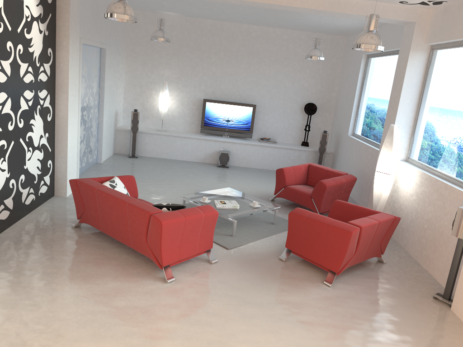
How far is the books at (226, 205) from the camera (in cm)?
612.1
